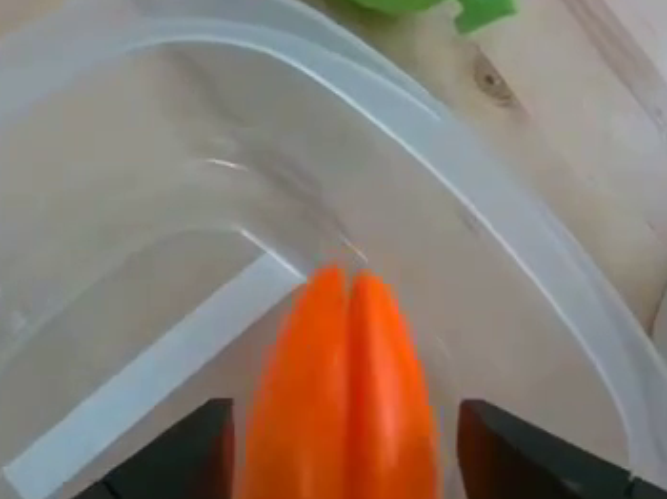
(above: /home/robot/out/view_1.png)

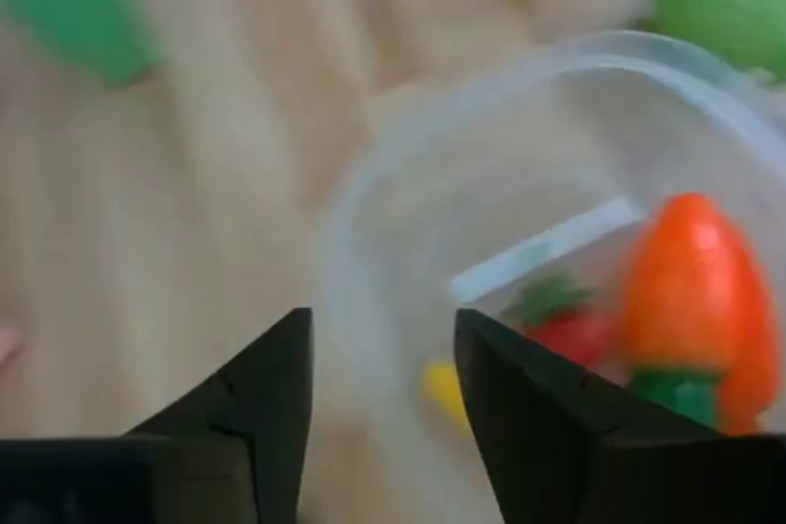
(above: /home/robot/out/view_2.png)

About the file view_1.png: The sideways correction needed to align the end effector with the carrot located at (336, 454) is 0.005m left.
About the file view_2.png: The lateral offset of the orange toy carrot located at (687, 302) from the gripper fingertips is 0.098m right.
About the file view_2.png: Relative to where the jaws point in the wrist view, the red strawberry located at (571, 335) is 0.038m down.
